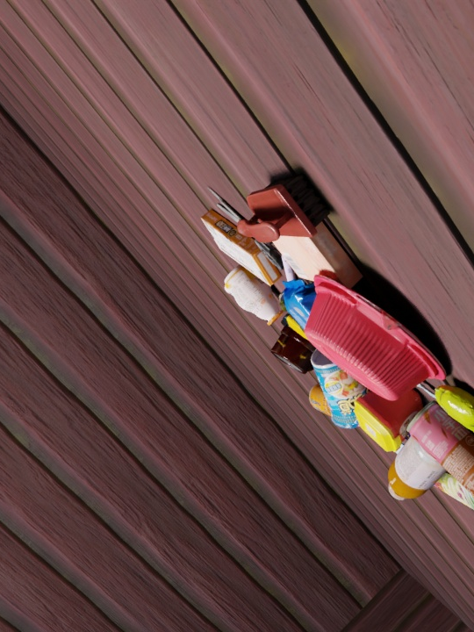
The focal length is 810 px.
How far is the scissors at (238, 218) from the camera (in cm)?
115.7
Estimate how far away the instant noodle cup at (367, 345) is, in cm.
93.2
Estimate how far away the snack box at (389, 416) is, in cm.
112.1
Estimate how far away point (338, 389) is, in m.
1.140
